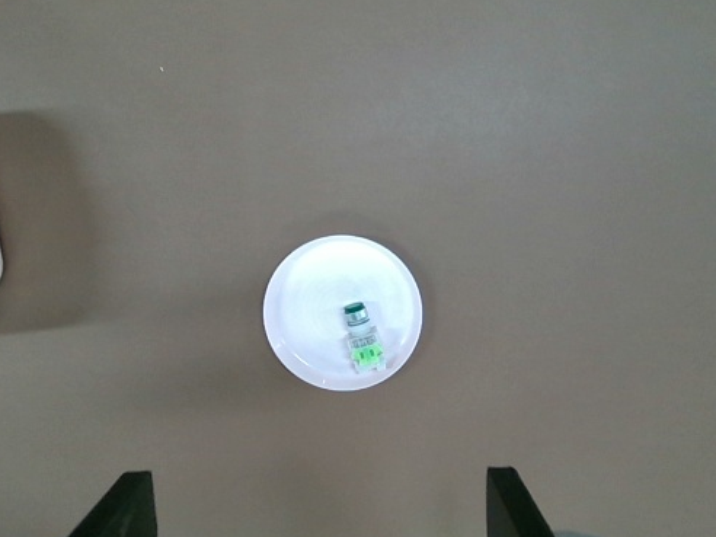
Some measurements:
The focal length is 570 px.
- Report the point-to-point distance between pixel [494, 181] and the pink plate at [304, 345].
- 29.1 cm
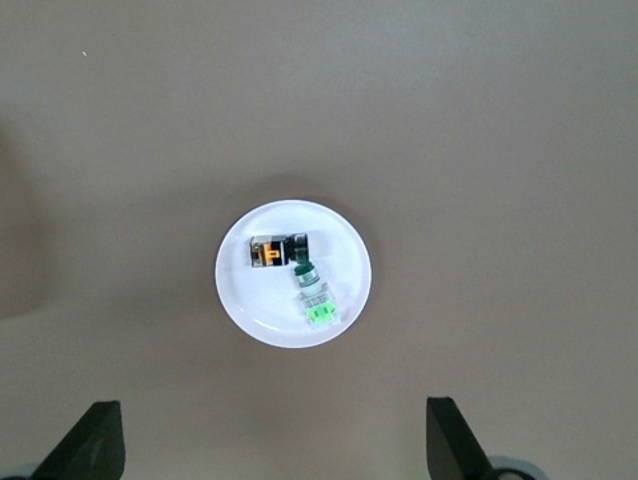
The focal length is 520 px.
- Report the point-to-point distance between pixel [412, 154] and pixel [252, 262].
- 22.2 cm
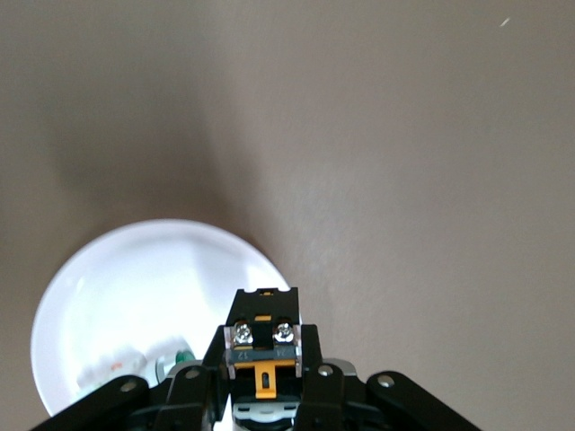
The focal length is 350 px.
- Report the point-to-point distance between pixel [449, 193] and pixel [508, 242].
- 6.6 cm
